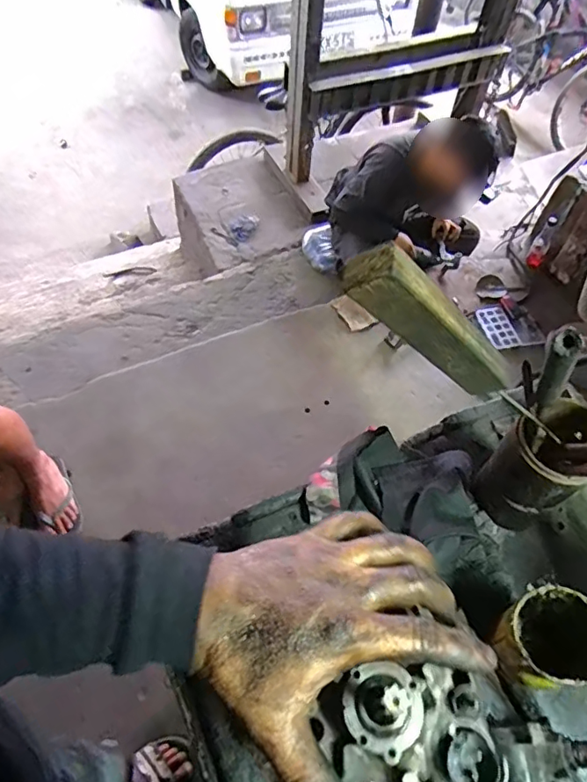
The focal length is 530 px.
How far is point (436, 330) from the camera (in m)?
0.281
